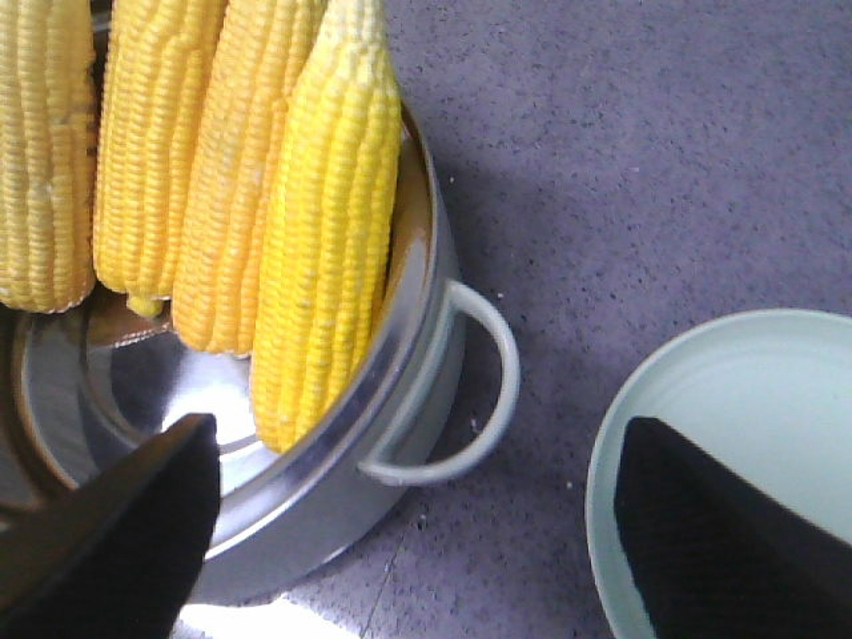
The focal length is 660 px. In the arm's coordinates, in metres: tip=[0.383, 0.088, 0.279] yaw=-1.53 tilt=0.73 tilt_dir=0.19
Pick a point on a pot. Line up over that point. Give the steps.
Pot: pixel (96, 378)
Spot straight below the gripper: (479, 510)
Error right in the image ≈ -0.183 m
Error up in the image ≈ 0.058 m
Image right, in the arm's axes = (cos(yaw), sin(yaw)) = (cos(-1.53), sin(-1.53)) = (0.041, -0.999)
Image up, in the arm's axes = (-sin(yaw), cos(yaw)) = (0.999, 0.041)
Move = error right × image right + error up × image up = -0.183 × (0.041, -0.999) + 0.058 × (0.999, 0.041) = (0.050, 0.185) m
New position = tip + move = (0.383, 0.088) + (0.050, 0.185) = (0.433, 0.273) m
Length of the move = √(0.050² + 0.185²) = 0.192 m
Already lined up (within 0.02 m)? 0.192 ≥ 0.02, so no
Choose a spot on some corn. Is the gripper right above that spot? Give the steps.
Corn: pixel (324, 258)
Spot straight below the gripper: (479, 510)
Error right in the image ≈ -0.047 m
Error up in the image ≈ 0.077 m
Image right, in the arm's axes = (cos(yaw), sin(yaw)) = (cos(-1.53), sin(-1.53)) = (0.041, -0.999)
Image up, in the arm's axes = (-sin(yaw), cos(yaw)) = (0.999, 0.041)
Move = error right × image right + error up × image up = -0.047 × (0.041, -0.999) + 0.077 × (0.999, 0.041) = (0.075, 0.050) m
New position = tip + move = (0.383, 0.088) + (0.075, 0.050) = (0.458, 0.138) m
Length of the move = √(0.075² + 0.050²) = 0.090 m
Lined up (within 0.02 m)? 0.090 ≥ 0.02, so no
